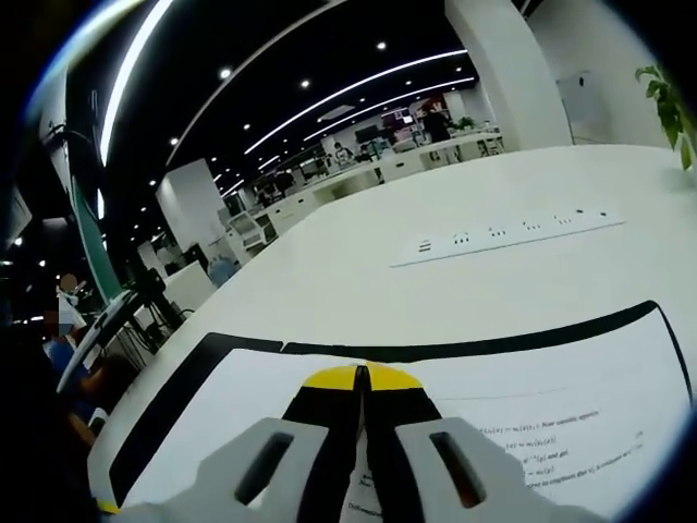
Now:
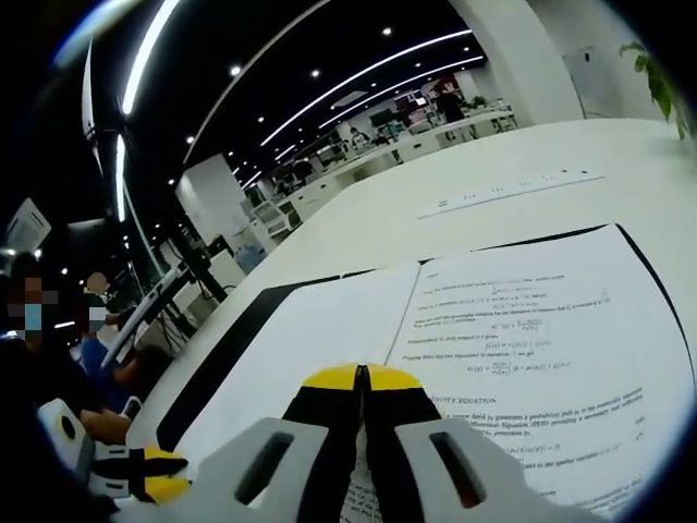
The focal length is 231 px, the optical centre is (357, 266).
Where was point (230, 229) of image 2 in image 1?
[206, 237]
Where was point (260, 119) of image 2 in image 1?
[246, 126]
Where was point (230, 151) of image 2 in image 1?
[213, 157]
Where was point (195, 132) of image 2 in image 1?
[180, 134]
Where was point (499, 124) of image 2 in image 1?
[485, 146]
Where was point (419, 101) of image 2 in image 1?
[406, 120]
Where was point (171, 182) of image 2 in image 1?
[152, 183]
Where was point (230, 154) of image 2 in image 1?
[213, 159]
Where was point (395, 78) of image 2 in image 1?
[385, 95]
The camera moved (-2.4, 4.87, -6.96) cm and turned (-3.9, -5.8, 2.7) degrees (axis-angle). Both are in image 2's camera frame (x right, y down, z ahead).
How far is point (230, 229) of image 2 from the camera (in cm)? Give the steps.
Match in image 1: (206, 237)
Lens distortion: too large to triangulate
Depth ≈ 404.8 cm
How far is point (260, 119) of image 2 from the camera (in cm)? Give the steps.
Match in image 1: (246, 126)
Lens distortion: too large to triangulate
Depth ≈ 372.8 cm
